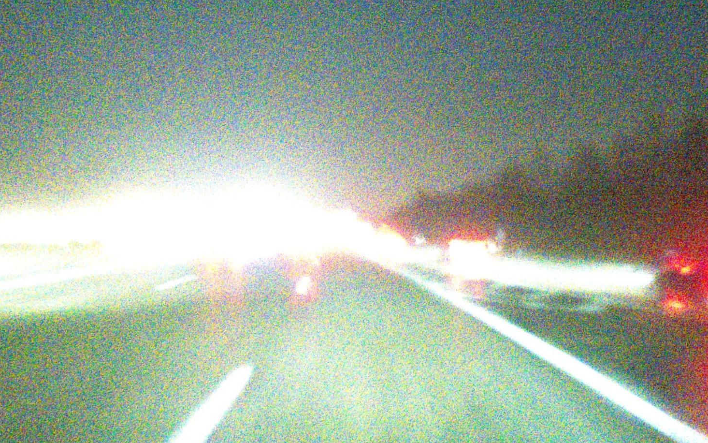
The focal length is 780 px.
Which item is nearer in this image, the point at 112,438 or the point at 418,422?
the point at 112,438

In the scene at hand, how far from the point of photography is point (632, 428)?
20.3 feet

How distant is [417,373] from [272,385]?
5.57 ft

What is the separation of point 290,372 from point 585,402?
316 centimetres

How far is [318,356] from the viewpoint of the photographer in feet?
31.8

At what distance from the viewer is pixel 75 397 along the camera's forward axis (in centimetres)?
744

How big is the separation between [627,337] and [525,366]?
3382 millimetres

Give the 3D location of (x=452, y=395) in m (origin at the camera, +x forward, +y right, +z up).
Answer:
(7.42, 0.94, -1.58)

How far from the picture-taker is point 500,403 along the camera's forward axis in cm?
708

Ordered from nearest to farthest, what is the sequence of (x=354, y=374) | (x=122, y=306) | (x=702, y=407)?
(x=702, y=407) < (x=354, y=374) < (x=122, y=306)

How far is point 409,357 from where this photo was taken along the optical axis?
32.1 ft

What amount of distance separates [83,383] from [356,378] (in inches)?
110

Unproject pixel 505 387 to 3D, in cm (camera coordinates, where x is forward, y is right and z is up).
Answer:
(786, 154, -161)

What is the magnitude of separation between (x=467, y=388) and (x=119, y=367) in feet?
13.1

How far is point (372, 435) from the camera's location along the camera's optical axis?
20.0ft

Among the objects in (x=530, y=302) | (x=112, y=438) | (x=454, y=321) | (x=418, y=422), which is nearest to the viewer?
(x=112, y=438)

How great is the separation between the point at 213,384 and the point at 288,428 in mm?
1969

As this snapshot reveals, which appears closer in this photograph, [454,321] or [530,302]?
[454,321]

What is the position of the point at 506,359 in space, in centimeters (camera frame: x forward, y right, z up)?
(969, 191, -164)

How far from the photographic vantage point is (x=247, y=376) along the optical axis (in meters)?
8.29

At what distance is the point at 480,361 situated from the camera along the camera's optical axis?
9463 mm

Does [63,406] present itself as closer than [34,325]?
Yes

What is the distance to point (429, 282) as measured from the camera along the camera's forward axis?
25314mm
